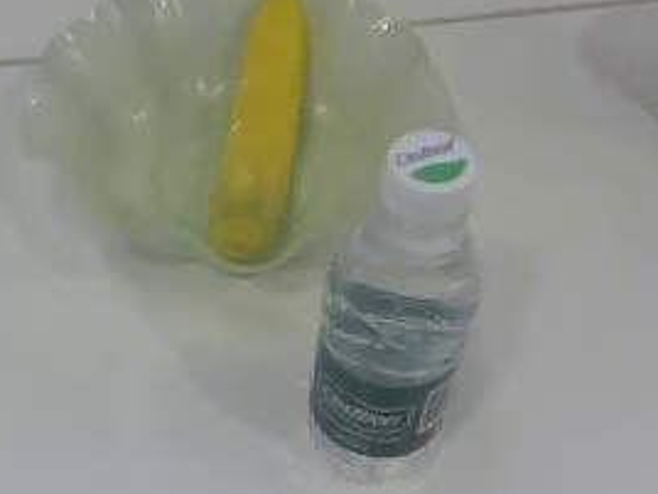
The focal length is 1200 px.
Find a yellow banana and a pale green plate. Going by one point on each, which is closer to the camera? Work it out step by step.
Yellow banana: pixel (249, 212), depth ≈ 54.1 cm
Pale green plate: pixel (133, 89), depth ≈ 66.5 cm
Compare the depths: 54.1 < 66.5
Closer to the camera: yellow banana
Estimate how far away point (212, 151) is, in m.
0.66
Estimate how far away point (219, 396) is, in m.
0.56
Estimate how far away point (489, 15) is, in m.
0.73
